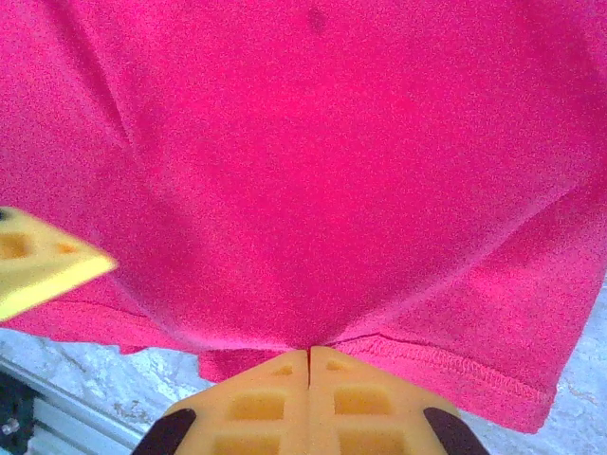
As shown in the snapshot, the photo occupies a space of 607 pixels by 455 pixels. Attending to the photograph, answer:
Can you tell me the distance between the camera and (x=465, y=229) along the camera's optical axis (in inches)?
6.43

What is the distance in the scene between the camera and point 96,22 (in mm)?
204

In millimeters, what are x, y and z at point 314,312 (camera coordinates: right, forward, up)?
(5, 185, -42)

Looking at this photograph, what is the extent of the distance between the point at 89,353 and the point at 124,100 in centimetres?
20.2

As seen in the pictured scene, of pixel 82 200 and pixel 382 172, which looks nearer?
pixel 382 172

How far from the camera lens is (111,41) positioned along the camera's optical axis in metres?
0.203

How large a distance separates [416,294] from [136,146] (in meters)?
0.170

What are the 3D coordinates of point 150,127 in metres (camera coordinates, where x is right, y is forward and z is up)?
(-0.085, 0.204, 0.056)

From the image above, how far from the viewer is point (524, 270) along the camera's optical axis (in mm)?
160

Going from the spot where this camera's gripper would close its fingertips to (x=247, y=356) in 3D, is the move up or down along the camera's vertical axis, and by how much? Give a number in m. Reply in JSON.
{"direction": "down", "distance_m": 0.039}

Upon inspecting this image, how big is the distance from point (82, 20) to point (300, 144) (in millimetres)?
147

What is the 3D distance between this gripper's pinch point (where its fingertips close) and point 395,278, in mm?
90

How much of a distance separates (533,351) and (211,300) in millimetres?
156

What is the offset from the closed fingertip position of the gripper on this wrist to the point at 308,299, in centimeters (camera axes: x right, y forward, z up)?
(0.1, 9.3, 0.0)

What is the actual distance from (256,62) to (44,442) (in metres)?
0.383

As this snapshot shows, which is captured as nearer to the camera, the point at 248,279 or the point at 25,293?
the point at 25,293

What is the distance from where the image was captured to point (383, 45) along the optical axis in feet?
0.547

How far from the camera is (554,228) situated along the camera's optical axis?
0.507 ft

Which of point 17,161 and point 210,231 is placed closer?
point 210,231

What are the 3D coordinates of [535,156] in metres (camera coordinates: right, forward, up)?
(0.097, 0.155, 0.030)

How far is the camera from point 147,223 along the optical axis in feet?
0.693

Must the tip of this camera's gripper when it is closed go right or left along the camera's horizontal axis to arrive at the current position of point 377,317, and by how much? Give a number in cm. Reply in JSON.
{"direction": "right", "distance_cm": 3.3}

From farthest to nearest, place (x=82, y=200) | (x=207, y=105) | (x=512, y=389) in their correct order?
(x=82, y=200)
(x=207, y=105)
(x=512, y=389)

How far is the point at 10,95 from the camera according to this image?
0.786ft

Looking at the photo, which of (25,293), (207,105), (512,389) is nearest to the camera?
(25,293)

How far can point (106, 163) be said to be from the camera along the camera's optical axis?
8.65 inches

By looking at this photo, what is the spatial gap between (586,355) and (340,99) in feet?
0.535
